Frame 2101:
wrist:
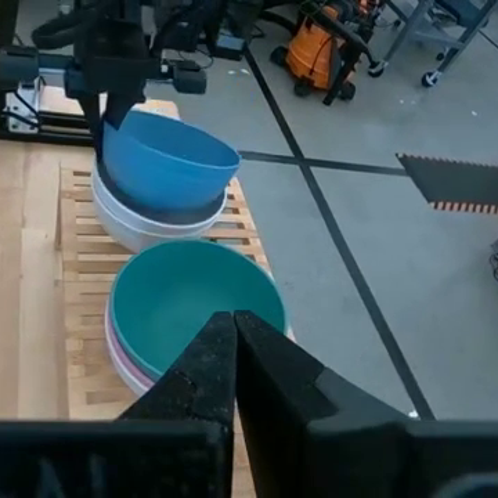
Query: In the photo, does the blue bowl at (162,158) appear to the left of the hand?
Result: yes
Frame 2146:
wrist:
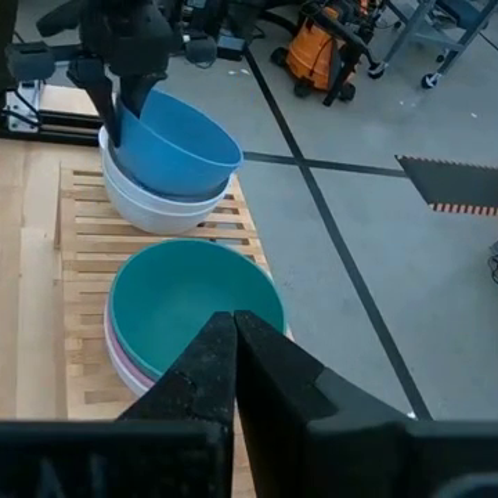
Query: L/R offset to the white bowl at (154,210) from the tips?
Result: left by 4.3cm
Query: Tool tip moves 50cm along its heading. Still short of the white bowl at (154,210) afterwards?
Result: no
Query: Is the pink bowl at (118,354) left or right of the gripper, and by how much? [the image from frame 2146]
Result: left by 6.4cm
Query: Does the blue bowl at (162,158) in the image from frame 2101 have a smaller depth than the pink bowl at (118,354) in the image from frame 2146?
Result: no
